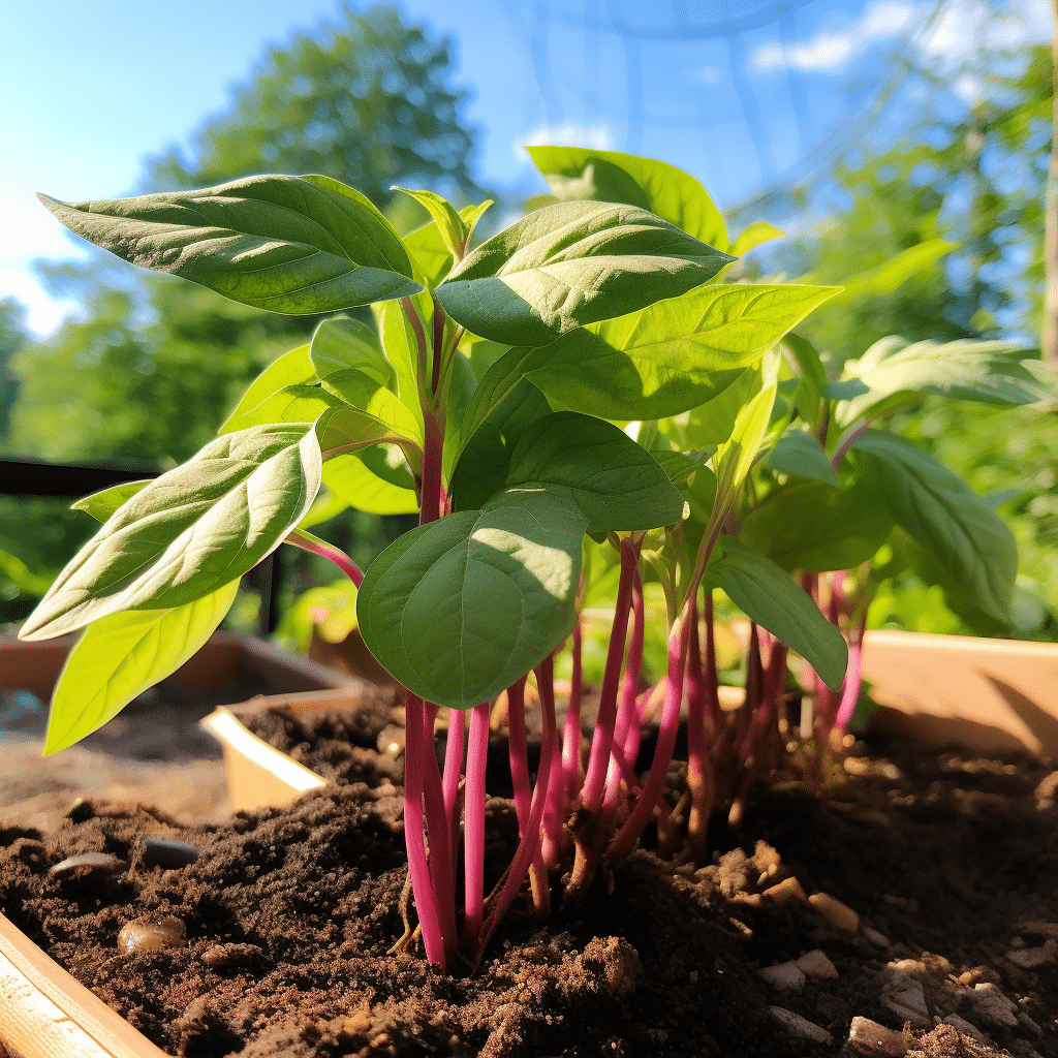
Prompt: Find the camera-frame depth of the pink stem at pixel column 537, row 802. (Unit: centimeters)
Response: 29 cm

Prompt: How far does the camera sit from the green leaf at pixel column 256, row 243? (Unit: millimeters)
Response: 232 mm

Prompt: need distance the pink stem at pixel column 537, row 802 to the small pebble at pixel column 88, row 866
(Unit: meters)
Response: 0.15 m

